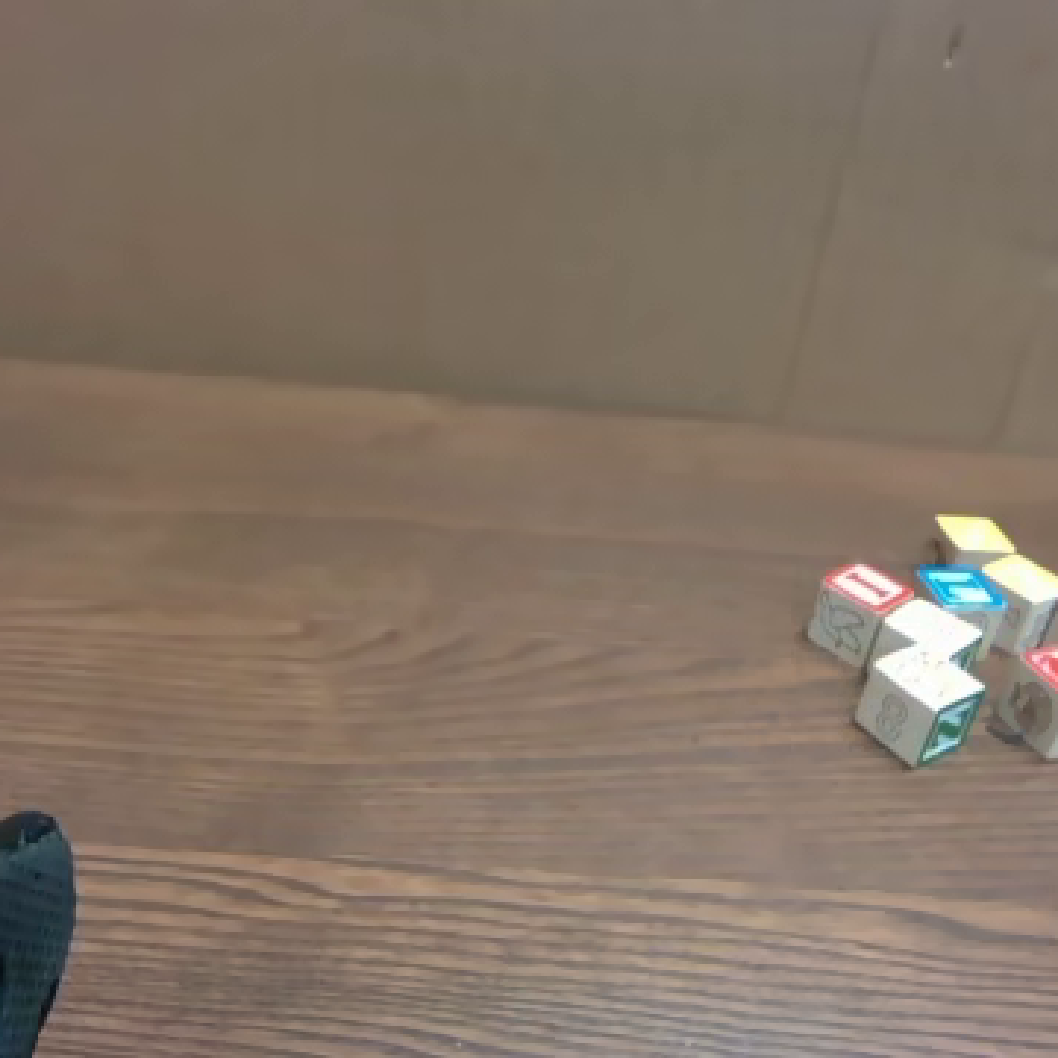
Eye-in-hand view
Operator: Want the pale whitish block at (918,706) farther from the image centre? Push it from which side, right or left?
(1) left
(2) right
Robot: 1
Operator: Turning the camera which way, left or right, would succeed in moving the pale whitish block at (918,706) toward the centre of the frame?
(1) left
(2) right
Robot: 2
